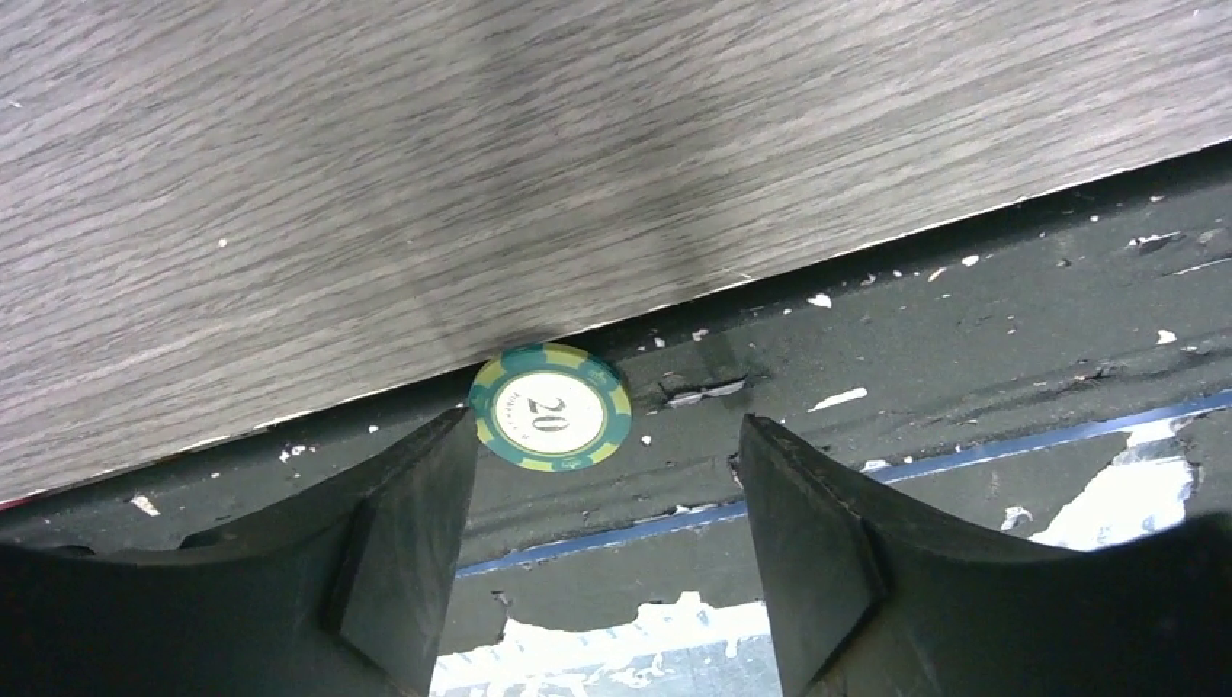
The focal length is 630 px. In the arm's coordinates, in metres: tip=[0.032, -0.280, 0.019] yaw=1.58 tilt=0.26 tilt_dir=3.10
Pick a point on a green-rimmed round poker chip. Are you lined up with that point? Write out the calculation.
Green-rimmed round poker chip: pixel (549, 395)
Where the gripper would land: (602, 421)
Offset right in the image ≈ -0.012 m
Offset up in the image ≈ 0.007 m
Image right, in the arm's axes = (cos(yaw), sin(yaw)) = (cos(1.58), sin(1.58)) = (-0.009, 1.000)
Image up, in the arm's axes = (-sin(yaw), cos(yaw)) = (-1.000, -0.009)
Move = offset right × image right + offset up × image up = -0.012 × (-0.009, 1.000) + 0.007 × (-1.000, -0.009) = (-0.007, -0.012) m
Target = tip + move = (0.032, -0.280) + (-0.007, -0.012) = (0.025, -0.292) m
Length of the move = √((-0.007)² + (-0.012)²) = 0.014 m
Lined up (within 0.02 m)? 0.014 < 0.02, so yes
